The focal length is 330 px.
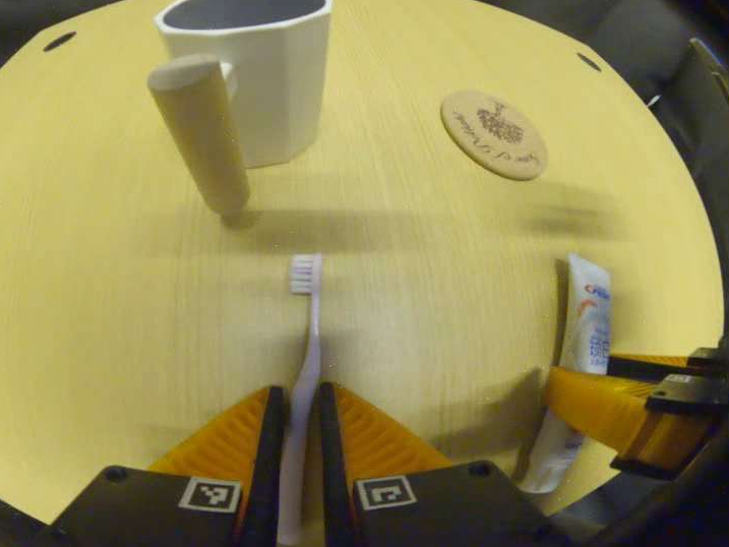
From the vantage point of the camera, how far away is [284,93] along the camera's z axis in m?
0.12

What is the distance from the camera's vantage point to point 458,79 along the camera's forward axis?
0.22 meters

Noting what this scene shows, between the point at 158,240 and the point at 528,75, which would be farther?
the point at 528,75

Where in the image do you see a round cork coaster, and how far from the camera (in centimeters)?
(494, 135), 20.8 centimeters

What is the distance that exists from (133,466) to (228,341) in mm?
102

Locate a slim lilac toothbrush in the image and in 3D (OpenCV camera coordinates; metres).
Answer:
[311,364], at (-0.023, 0.048, 0.144)

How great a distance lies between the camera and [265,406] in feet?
0.39

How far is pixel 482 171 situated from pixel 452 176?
1.02 inches

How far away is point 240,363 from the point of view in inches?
5.49

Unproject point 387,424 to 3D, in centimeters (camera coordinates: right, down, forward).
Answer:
(1.2, 6.4, 11.2)

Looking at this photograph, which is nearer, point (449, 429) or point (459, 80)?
point (449, 429)

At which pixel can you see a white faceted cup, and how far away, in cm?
[258, 77], 10.1 cm

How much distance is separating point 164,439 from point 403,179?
0.21 meters

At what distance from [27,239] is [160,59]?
0.658ft

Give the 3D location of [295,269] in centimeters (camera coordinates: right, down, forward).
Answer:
(-3.3, -0.2, 15.6)

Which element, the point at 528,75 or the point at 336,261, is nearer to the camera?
the point at 336,261

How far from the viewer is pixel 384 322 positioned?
0.525 ft

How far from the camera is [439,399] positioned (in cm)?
15.6

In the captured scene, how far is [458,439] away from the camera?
0.503ft

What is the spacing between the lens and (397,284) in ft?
0.55
